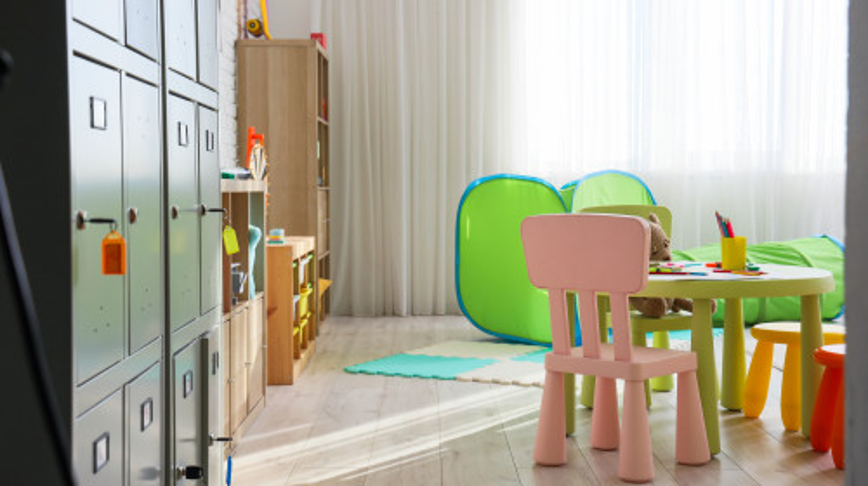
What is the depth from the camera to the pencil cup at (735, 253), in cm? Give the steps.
Edge pixels: (733, 236), (733, 271)
True span across the line of sight ≈ 10.6 cm
Span in the image = 271 − 236 = 35 px
Focal length ≈ 1080 px
Distance from the camera = focal length × true span ÷ span in the image = 1080 × 10.6 ÷ 35 = 327.1 cm
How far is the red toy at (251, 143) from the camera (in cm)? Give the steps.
Edge pixels: (250, 126), (249, 167)
True span across the line of sight ≈ 16.7 cm
Span in the image = √((250 − 249)² + (167 − 126)²) = 41 px
Distance from the camera = focal length × true span ÷ span in the image = 1080 × 16.7 ÷ 41 = 439.9 cm
